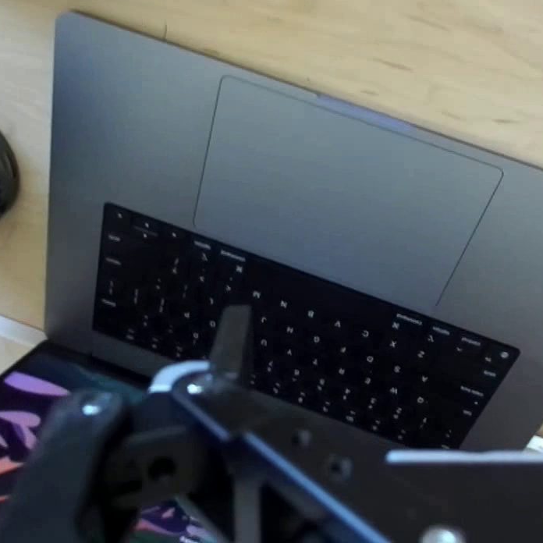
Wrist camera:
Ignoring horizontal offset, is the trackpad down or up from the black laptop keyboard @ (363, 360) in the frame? up
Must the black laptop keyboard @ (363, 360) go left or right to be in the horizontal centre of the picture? left
